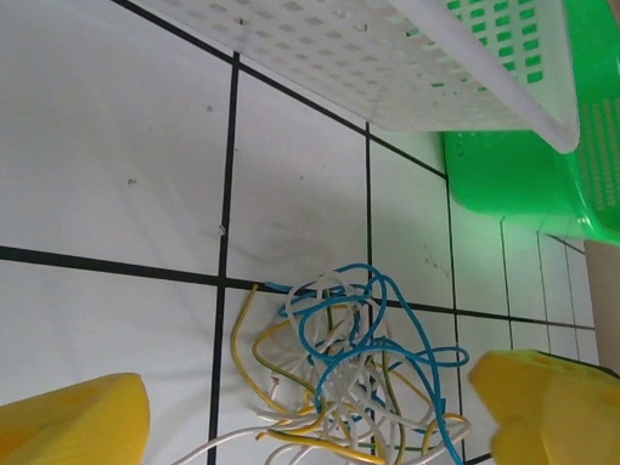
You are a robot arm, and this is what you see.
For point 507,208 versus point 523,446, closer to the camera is point 523,446.
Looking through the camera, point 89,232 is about 16.1 cm away.
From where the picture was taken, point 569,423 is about 8.2 cm away.
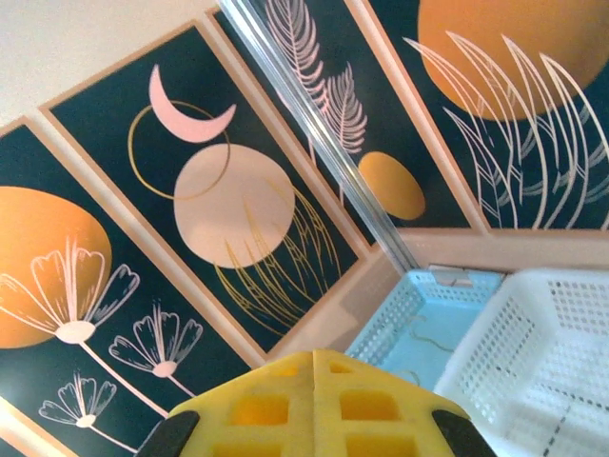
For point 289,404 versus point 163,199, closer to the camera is point 289,404.
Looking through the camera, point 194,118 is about 72.6 cm away.
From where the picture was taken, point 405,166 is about 73.4 cm away.
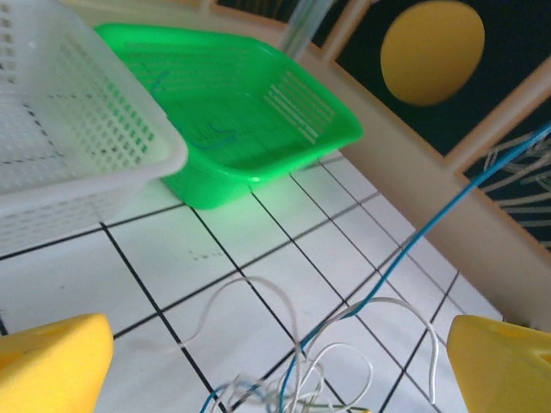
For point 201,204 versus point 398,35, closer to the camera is point 201,204.
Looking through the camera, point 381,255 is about 52.5 cm away.
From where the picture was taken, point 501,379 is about 7.4 cm away.
